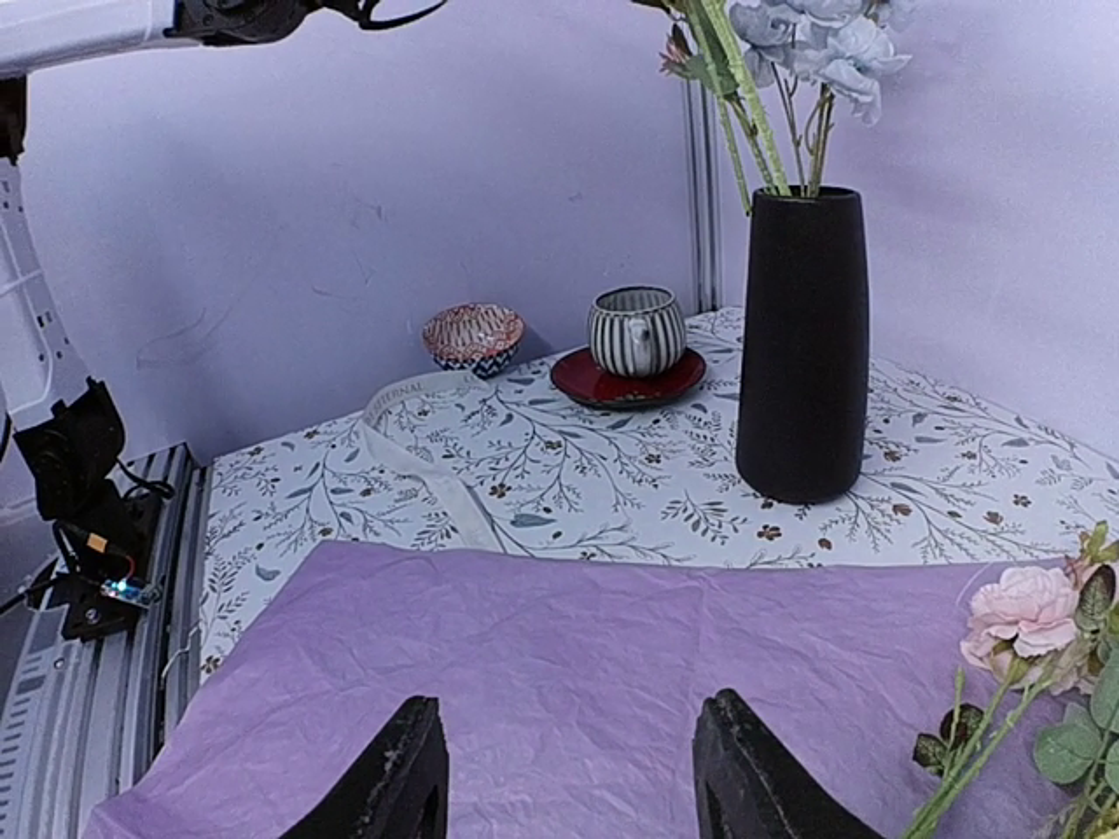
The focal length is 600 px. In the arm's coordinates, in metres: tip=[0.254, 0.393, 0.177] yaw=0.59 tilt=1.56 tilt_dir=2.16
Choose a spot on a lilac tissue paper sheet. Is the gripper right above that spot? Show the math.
Lilac tissue paper sheet: at (569, 672)
Spot straight below the gripper: below the picture
Error right in the picture ≈ -0.016 m
Error up in the picture ≈ 0.148 m
Picture right, in the arm's axes = (cos(yaw), sin(yaw)) = (cos(0.59), sin(0.59)) = (0.831, 0.556)
Picture up, in the arm's axes = (-sin(yaw), cos(yaw)) = (-0.556, 0.831)
Move = error right × picture right + error up × picture up = -0.016 × (0.831, 0.556) + 0.148 × (-0.556, 0.831) = (-0.096, 0.114) m
New position = tip + move = (0.254, 0.393) + (-0.096, 0.114) = (0.158, 0.507) m
Length of the move = √((-0.096)² + 0.114²) = 0.149 m
Lined up (within 0.02 m)? 0.149 ≥ 0.02, so no
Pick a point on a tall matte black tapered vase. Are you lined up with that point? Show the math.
Tall matte black tapered vase: at (806, 348)
Spot straight below the gripper: below the picture
Error right in the picture ≈ 0.149 m
Error up in the picture ≈ 0.272 m
Picture right, in the arm's axes = (cos(yaw), sin(yaw)) = (cos(0.59), sin(0.59)) = (0.831, 0.556)
Picture up, in the arm's axes = (-sin(yaw), cos(yaw)) = (-0.556, 0.831)
Move = error right × picture right + error up × picture up = 0.149 × (0.831, 0.556) + 0.272 × (-0.556, 0.831) = (-0.027, 0.309) m
New position = tip + move = (0.254, 0.393) + (-0.027, 0.309) = (0.227, 0.702) m
Length of the move = √((-0.027)² + 0.309²) = 0.310 m
Lined up (within 0.02 m)? 0.310 ≥ 0.02, so no
